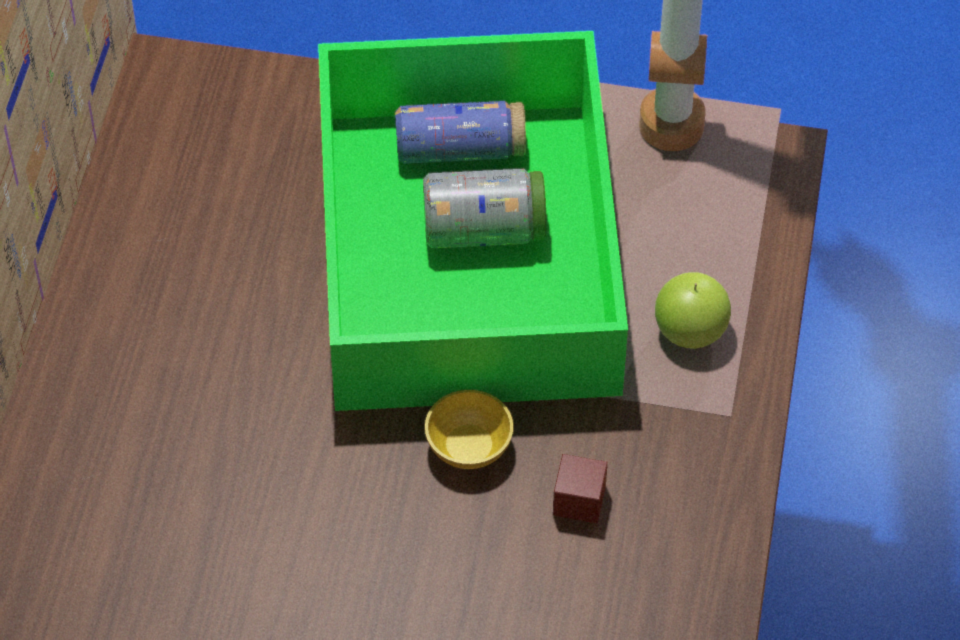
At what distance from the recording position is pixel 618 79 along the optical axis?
406.8 centimetres

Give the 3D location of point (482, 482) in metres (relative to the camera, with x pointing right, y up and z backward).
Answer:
(0.003, -0.166, -2.788)

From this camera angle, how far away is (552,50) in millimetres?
2990

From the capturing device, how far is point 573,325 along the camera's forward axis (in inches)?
108.44

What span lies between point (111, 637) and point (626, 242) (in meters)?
0.713

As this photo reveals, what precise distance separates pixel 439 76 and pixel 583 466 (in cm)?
51.7

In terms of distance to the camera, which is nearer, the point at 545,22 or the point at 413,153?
the point at 413,153

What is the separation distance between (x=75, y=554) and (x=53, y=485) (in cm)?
8.7

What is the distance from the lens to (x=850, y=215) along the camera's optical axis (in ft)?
12.863

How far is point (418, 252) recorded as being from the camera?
295.4cm

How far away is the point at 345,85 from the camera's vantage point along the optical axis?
3016mm

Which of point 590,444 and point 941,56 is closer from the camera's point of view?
point 590,444

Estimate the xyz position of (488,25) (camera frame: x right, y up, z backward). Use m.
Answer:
(0.013, 0.445, -4.130)

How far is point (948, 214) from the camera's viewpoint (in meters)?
3.922

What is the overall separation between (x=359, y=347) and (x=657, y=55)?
0.479 metres

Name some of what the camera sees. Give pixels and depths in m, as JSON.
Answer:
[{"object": "bowl", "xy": [469, 429], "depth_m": 2.821}, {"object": "cube", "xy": [579, 488], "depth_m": 2.730}]

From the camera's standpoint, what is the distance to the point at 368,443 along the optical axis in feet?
9.238
